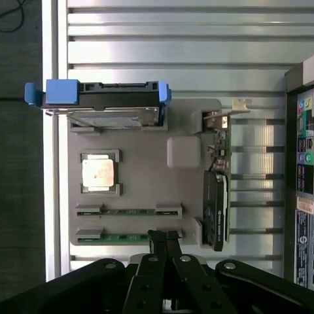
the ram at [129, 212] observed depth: 36.2 cm
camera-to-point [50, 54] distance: 36.9 cm
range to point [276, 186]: 37.4 cm
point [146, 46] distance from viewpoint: 37.0 cm
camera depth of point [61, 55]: 37.0 cm
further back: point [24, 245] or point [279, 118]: point [24, 245]
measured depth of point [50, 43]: 36.9 cm
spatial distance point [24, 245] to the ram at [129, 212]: 110.3 cm
